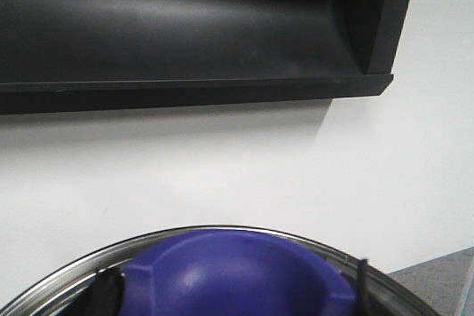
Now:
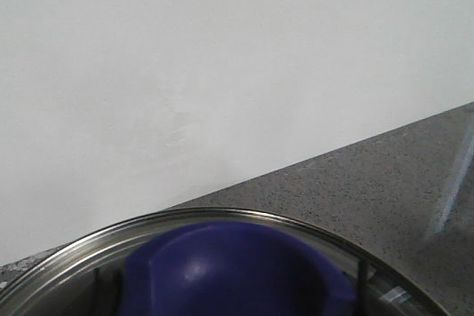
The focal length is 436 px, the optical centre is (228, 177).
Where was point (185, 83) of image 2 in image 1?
hidden
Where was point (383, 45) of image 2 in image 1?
[392, 208]
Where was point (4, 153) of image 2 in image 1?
hidden
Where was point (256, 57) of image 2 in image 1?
[298, 219]
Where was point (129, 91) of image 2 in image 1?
hidden
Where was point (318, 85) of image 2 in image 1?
[343, 237]
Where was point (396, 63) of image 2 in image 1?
[403, 220]
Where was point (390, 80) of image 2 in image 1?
[399, 232]
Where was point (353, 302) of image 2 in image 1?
on the gripper
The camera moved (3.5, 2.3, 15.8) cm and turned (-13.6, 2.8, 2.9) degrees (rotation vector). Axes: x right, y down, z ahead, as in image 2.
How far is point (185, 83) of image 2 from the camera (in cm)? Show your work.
Match in image 1: hidden, so can't triangulate
Depth ≈ 34.7 cm
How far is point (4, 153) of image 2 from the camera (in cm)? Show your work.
Match in image 1: hidden, so can't triangulate
Depth ≈ 29.9 cm
